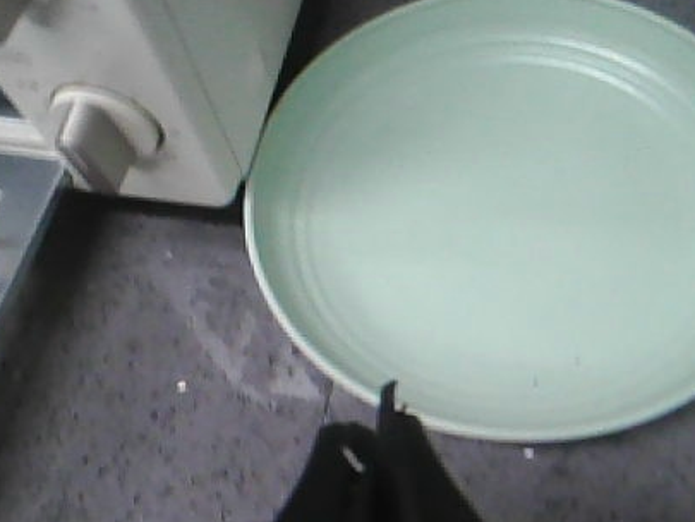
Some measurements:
* **point column 316, row 23-point column 223, row 474 closer to camera:** point column 223, row 474
* **point column 488, row 392-point column 95, row 280 closer to camera:** point column 488, row 392
* **point column 103, row 114-point column 501, row 268 closer to camera:** point column 103, row 114
* **point column 601, row 455 camera depth:** 28.4 cm
* **range point column 316, row 23 to point column 223, row 474:** 20.8 cm
